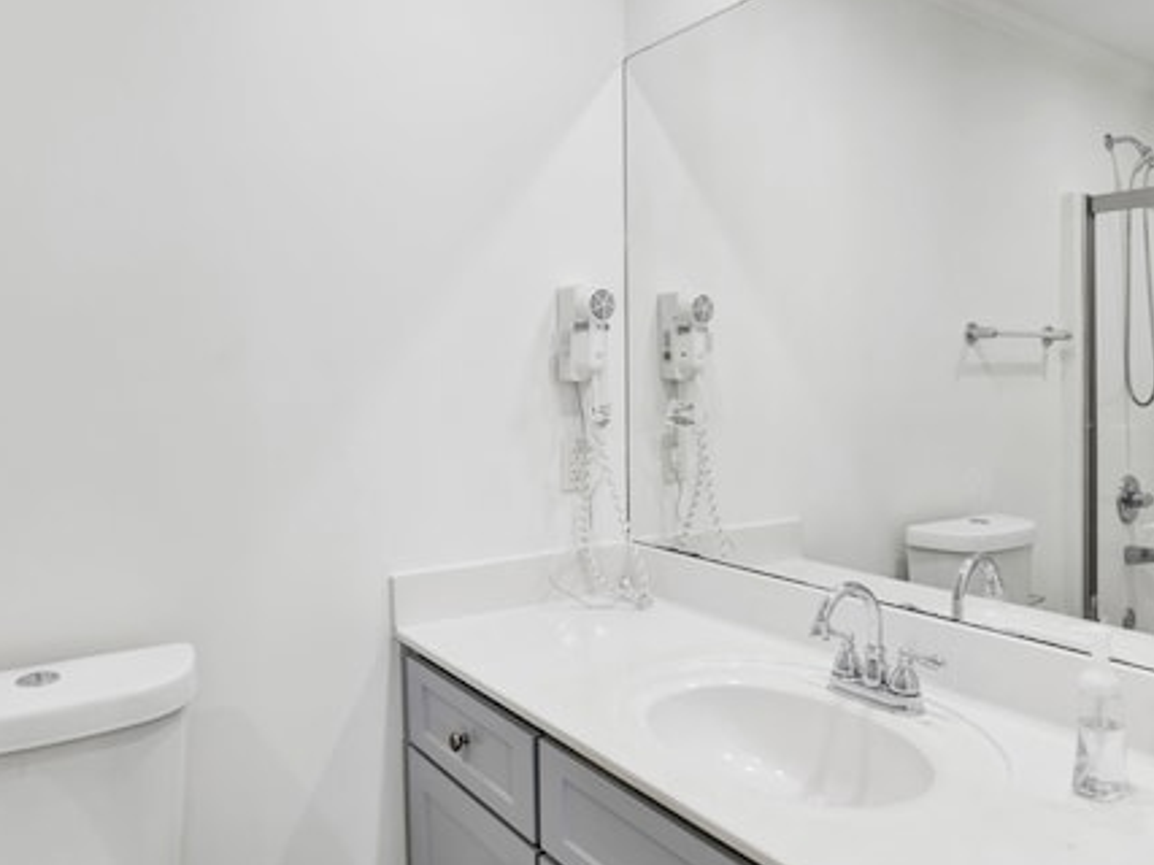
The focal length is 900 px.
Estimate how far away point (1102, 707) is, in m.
1.029
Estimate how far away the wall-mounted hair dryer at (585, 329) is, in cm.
188.2
